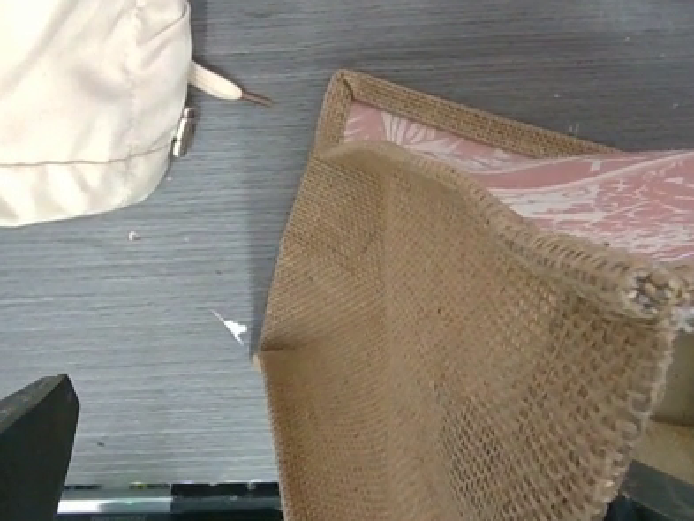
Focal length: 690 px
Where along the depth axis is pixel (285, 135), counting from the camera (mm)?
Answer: I'd say 317 mm.
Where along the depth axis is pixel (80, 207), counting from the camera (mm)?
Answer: I'd say 285 mm.
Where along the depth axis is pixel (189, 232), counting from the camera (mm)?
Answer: I'd say 331 mm.
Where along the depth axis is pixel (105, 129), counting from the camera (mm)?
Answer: I'd say 277 mm.
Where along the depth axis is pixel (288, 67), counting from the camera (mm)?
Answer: I'd say 307 mm.
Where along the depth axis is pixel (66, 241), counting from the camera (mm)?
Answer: I'd say 327 mm.
